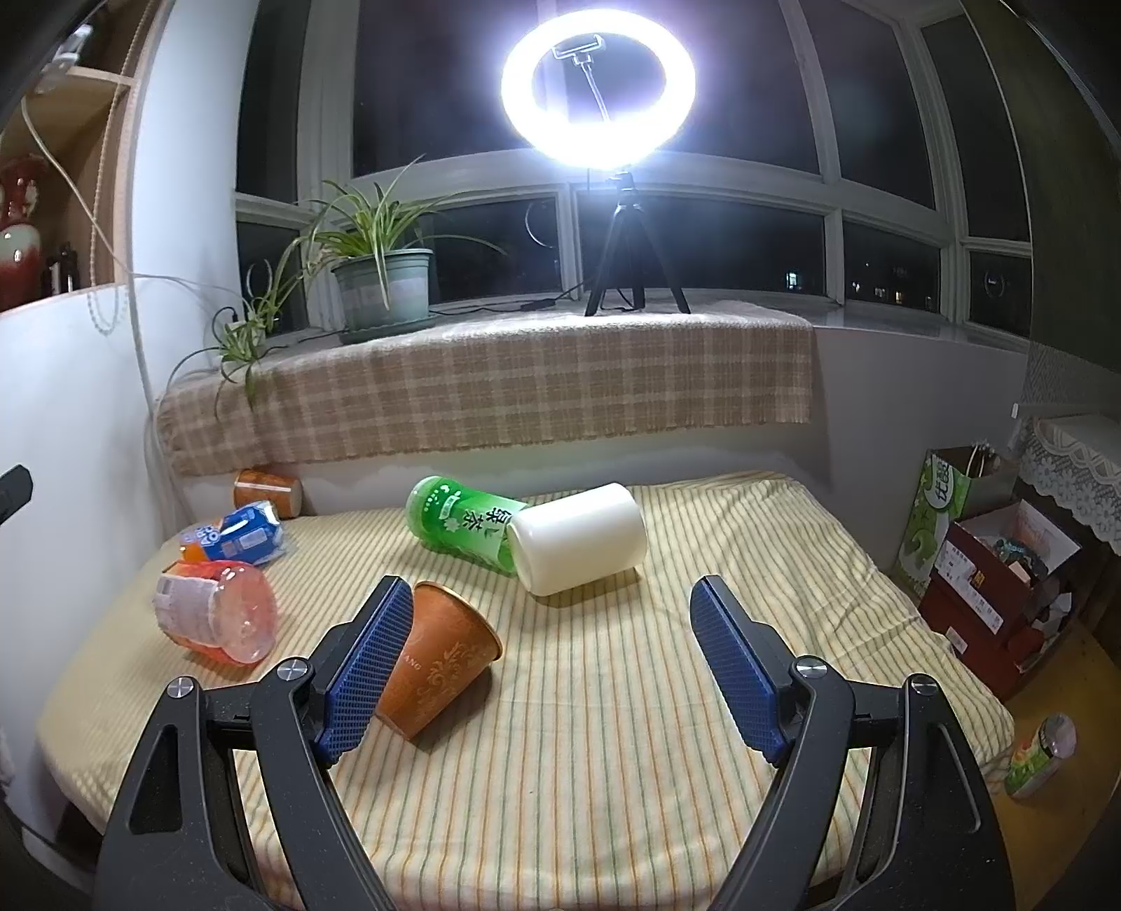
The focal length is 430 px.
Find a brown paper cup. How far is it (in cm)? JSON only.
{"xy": [449, 647], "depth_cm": 22.5}
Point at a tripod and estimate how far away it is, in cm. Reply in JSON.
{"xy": [628, 213], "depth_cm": 47.1}
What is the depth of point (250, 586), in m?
0.267
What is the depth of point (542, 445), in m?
0.494
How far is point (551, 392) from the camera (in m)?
0.467
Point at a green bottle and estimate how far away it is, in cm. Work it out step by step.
Location: (457, 520)
Edges: (455, 554), (476, 490)
Span in pixels = sqrt((476 - 455)^2 + (554 - 490)^2) = 67 px
True span: about 6.2 cm
Depth = focal length * true span / span in pixels = 430 * 6.2 / 67 = 39.8 cm
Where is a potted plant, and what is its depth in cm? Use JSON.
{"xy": [375, 242], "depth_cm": 45.0}
